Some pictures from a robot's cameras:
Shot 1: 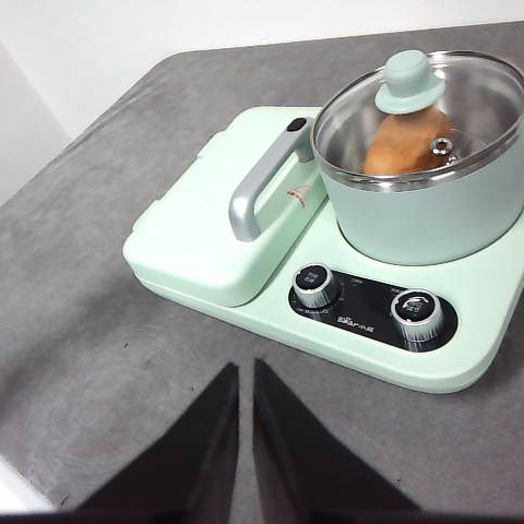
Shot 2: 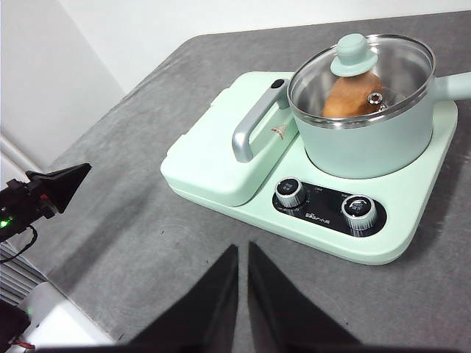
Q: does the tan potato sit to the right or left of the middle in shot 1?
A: right
